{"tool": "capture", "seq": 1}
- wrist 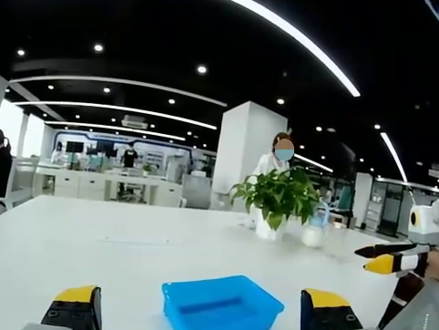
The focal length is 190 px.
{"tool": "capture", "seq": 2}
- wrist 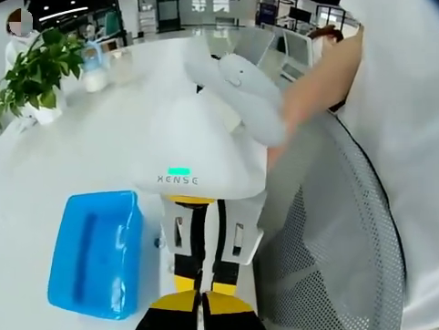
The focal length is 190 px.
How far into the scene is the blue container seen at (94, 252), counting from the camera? It's 0.22 m away.
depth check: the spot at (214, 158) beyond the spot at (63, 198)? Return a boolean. False
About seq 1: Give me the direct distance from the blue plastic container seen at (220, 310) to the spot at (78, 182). I'd say 2.49 m.
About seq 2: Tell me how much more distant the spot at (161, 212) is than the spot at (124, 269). 0.11 m farther.
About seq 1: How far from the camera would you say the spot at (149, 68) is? 2.82 m.
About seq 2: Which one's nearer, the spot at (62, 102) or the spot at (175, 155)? The spot at (175, 155) is closer.
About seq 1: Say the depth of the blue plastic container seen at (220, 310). It's 0.27 m away.
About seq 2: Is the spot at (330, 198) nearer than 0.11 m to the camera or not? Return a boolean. False
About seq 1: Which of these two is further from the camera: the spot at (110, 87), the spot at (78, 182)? the spot at (110, 87)
